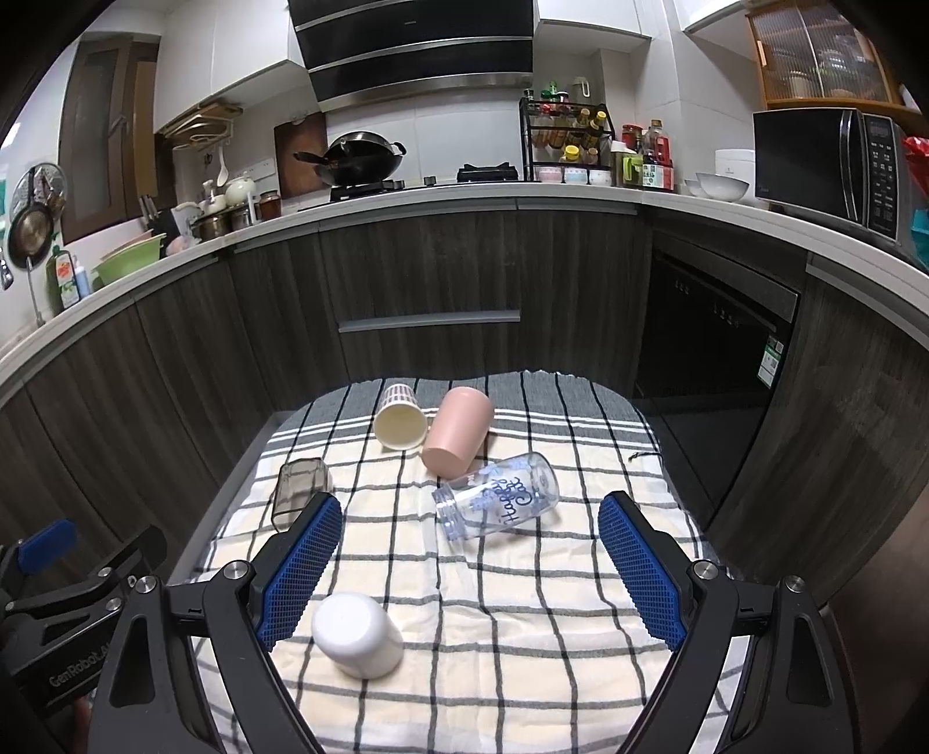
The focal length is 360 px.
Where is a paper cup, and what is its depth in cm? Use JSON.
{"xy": [401, 425], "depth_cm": 47.6}
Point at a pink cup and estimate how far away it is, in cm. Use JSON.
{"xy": [459, 428], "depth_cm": 43.0}
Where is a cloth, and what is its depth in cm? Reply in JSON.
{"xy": [530, 650], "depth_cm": 24.7}
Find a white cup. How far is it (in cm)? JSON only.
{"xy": [353, 632], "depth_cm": 21.3}
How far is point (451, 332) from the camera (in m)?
1.11
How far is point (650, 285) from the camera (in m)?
0.95
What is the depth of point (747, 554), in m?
0.49
